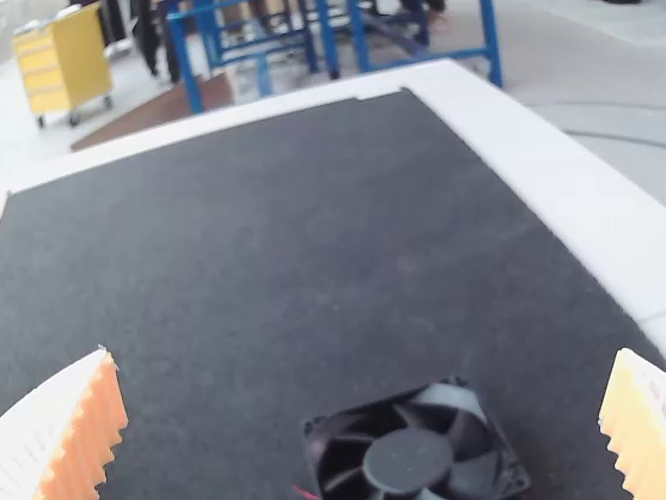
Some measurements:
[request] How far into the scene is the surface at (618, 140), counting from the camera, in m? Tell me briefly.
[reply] The depth is 2.55m.
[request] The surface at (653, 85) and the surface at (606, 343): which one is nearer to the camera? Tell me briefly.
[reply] The surface at (606, 343) is closest.
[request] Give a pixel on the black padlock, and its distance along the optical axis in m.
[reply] There isn't a black padlock in this view.
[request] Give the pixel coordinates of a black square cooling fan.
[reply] (414, 464)
